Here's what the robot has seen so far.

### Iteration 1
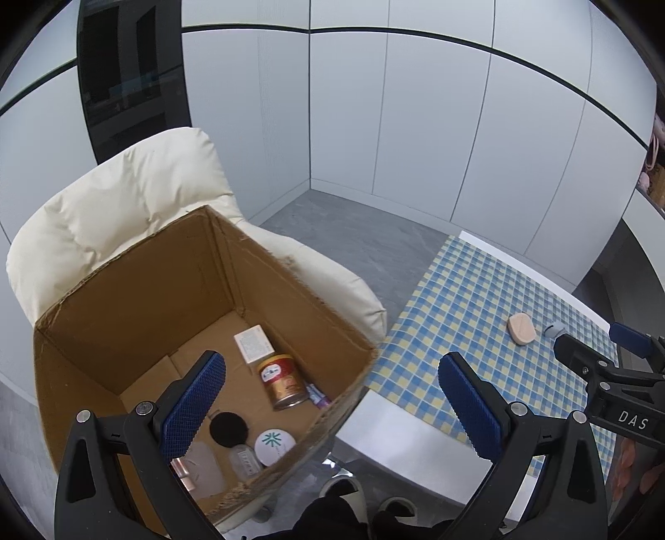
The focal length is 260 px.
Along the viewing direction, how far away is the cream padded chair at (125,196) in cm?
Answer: 34.2 centimeters

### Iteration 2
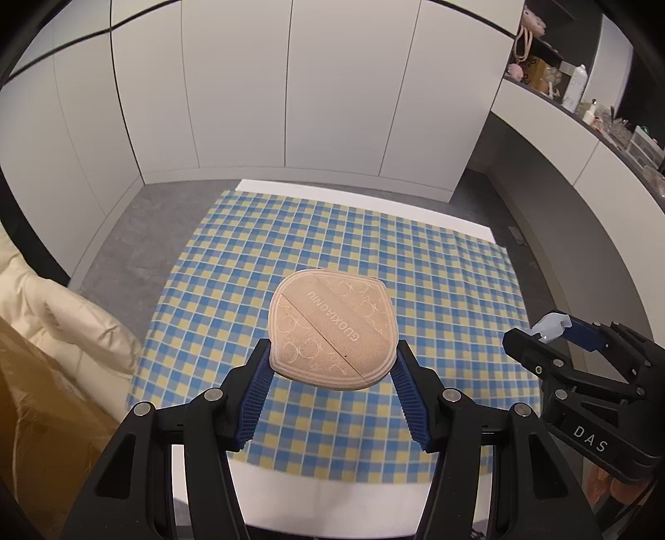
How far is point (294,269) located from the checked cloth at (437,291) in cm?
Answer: 21.5 centimeters
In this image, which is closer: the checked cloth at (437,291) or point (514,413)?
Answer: point (514,413)

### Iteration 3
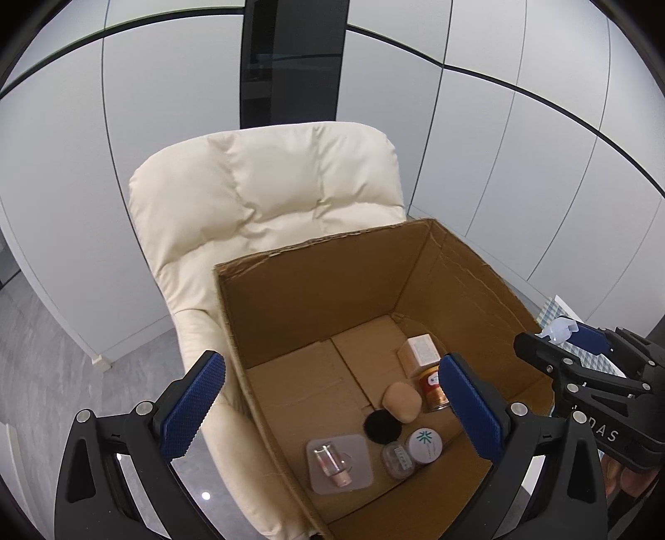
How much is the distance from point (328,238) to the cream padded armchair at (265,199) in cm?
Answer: 20.4 centimeters
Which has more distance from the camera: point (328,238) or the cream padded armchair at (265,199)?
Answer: the cream padded armchair at (265,199)
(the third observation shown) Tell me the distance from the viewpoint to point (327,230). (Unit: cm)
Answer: 50.5 centimeters

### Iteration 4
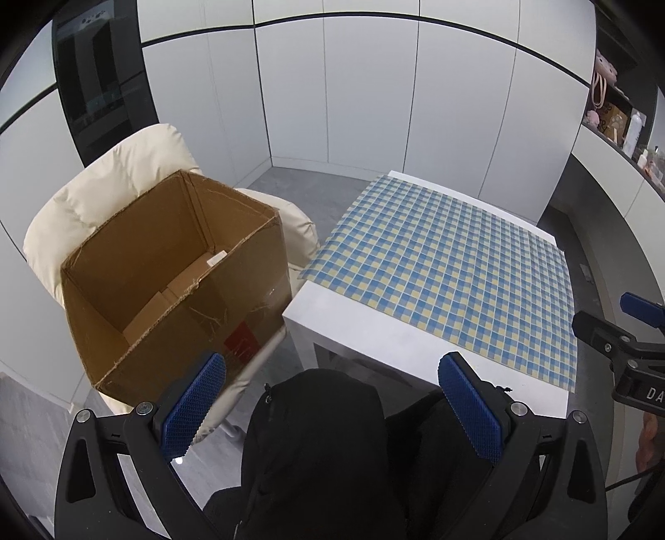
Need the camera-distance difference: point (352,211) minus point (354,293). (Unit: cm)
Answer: 13.9 centimeters
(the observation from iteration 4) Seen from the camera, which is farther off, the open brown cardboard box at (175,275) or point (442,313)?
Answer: the open brown cardboard box at (175,275)
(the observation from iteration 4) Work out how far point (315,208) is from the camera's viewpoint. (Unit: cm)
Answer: 132.4 centimeters
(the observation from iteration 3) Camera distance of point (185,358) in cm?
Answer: 27.2 centimeters
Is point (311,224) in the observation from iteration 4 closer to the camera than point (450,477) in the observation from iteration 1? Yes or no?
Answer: no
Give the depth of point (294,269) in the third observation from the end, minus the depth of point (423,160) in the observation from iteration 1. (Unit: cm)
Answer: -74.8 centimeters
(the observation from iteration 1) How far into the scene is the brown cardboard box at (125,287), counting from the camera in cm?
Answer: 24.3 centimeters
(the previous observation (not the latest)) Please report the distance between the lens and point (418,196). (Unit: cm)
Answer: 151.9 centimeters
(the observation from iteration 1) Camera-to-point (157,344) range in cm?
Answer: 32.9 centimeters
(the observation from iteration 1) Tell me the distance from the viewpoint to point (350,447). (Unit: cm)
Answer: 26.7 centimeters
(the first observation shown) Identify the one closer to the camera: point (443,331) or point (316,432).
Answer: point (316,432)
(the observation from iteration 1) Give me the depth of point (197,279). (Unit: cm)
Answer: 33.8 centimeters
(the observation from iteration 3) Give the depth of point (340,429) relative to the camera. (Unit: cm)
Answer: 31.7 centimeters
